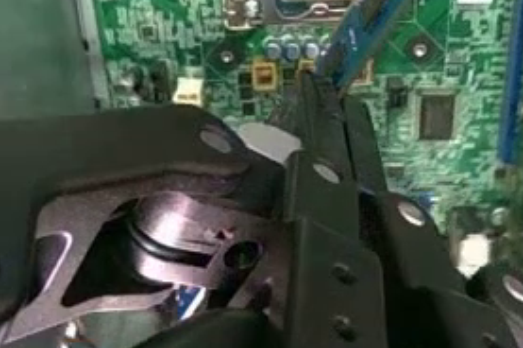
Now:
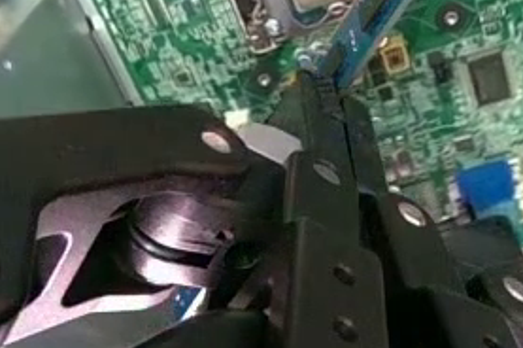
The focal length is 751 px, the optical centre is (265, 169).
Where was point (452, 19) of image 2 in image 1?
[420, 51]
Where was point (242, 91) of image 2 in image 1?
[202, 61]
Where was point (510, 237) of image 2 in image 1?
hidden
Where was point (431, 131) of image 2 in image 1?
hidden
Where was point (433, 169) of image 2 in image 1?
hidden
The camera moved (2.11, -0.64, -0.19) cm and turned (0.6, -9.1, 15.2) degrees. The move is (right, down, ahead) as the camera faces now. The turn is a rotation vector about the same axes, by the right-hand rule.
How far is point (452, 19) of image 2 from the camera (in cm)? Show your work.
Match in image 1: (420, 51)
Lens distortion: small
With the camera's turn undone = (420, 51) rotated by (-0.6, 9.1, -15.2) degrees = (510, 0)
Disparity in x = 510 - 452 = 58 px
Pixels from centre = 510 - 265 = 245 px
Depth = (focal length * move right - pixels from centre * move ahead) / disparity = (751 * 2.11 - 245 * (-0.19)) / 58 = (1584.61 - (-46.55)) / 58 = 1631.16 / 58 = 28.1 cm
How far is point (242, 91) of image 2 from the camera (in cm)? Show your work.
Match in image 1: (202, 61)
Lens distortion: small
With the camera's turn undone = (202, 61) rotated by (-0.6, 9.1, -15.2) degrees = (295, 74)
Disparity in x = 295 - 242 = 53 px
Pixels from centre = 295 - 265 = 30 px
Depth = (focal length * move right - pixels from centre * move ahead) / disparity = (751 * 2.11 - 30 * (-0.19)) / 53 = (1584.61 - (-5.7)) / 53 = 1590.31 / 53 = 30.0 cm
